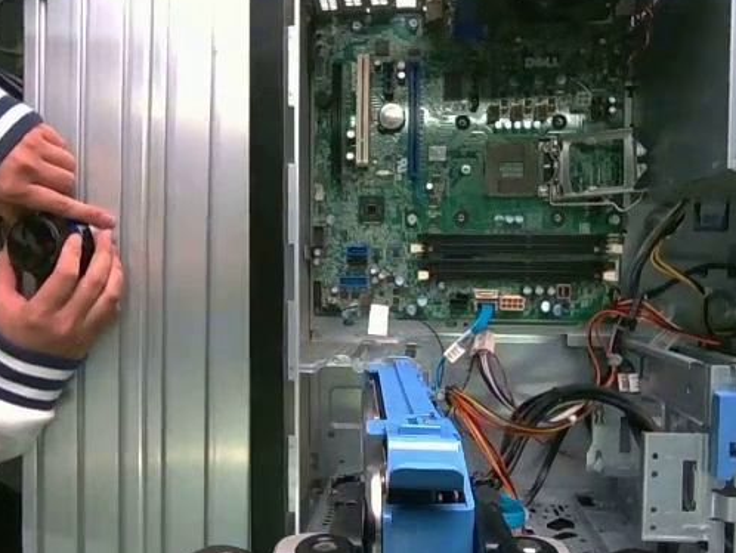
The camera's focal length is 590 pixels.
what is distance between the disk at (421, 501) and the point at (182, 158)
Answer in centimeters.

44.0 cm.

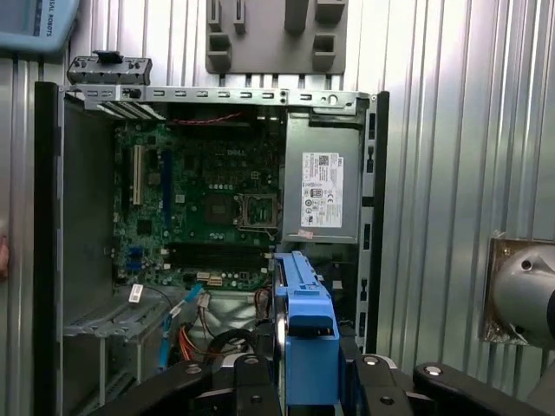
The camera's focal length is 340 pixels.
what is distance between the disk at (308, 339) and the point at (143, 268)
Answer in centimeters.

43.2 cm.

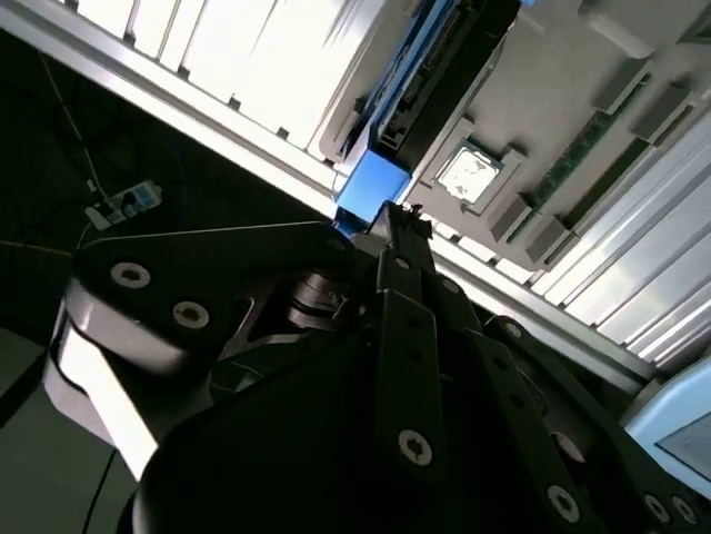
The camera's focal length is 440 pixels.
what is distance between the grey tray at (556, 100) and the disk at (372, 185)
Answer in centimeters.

19.3 cm.

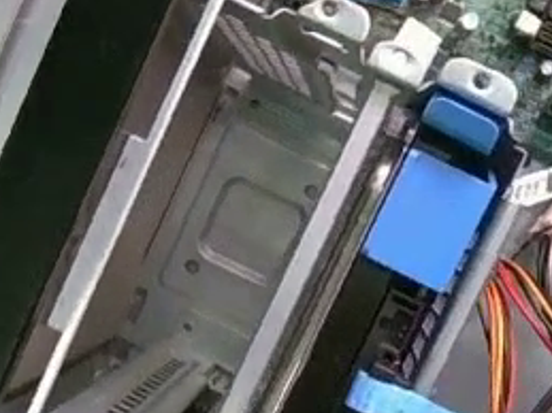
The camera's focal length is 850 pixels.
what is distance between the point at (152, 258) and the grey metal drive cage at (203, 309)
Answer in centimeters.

2.9 cm.

